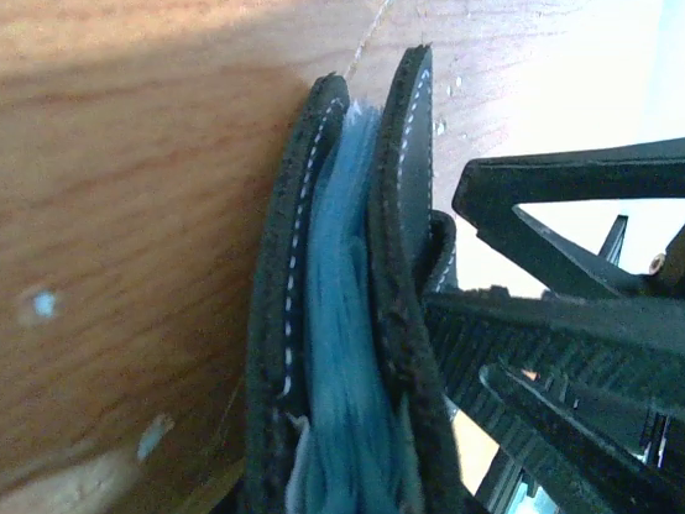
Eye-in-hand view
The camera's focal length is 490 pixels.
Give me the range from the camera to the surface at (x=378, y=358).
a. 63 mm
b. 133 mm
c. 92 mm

a.

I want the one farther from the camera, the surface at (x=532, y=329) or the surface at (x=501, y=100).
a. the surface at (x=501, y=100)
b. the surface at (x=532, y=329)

a.

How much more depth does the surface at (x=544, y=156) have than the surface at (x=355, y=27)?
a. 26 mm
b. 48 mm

a.

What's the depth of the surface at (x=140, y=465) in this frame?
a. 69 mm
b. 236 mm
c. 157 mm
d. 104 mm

a.

